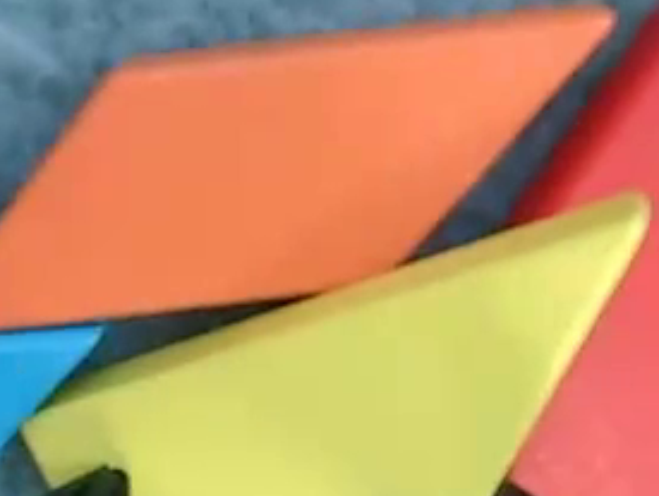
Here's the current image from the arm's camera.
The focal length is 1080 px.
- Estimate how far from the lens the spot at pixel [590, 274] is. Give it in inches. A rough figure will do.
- It's about 4 in away.
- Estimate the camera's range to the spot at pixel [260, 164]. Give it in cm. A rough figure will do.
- Estimated at 11 cm.
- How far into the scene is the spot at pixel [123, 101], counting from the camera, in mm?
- 103 mm from the camera.
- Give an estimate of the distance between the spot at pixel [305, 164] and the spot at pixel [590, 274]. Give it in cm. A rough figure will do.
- Around 3 cm, point to point.
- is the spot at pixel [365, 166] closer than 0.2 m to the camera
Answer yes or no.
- Yes.
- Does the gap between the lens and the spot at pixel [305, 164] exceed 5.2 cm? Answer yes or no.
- Yes.
